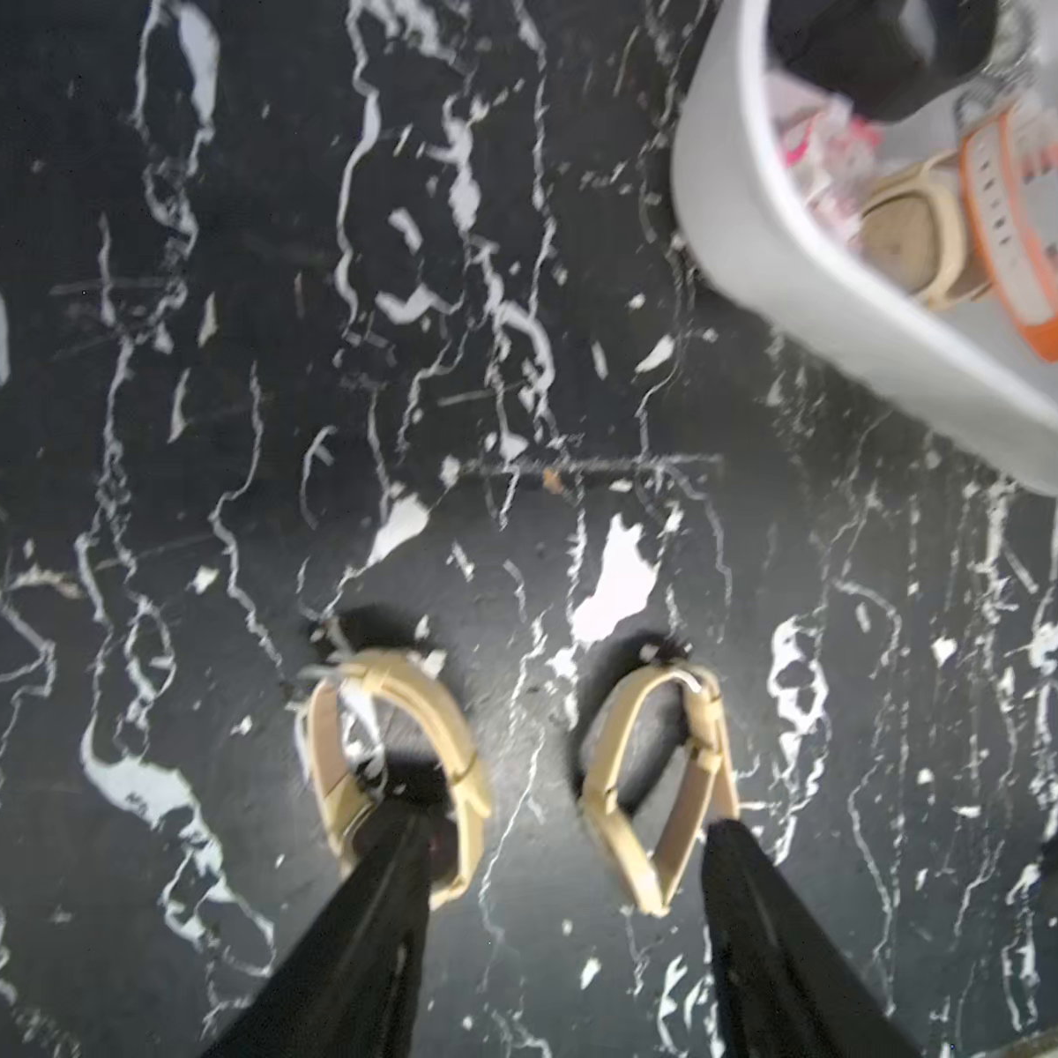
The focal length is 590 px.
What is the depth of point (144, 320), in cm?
15.9
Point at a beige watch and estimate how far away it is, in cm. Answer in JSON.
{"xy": [651, 875], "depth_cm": 17.5}
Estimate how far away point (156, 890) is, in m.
0.171
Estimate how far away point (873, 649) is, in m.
0.232
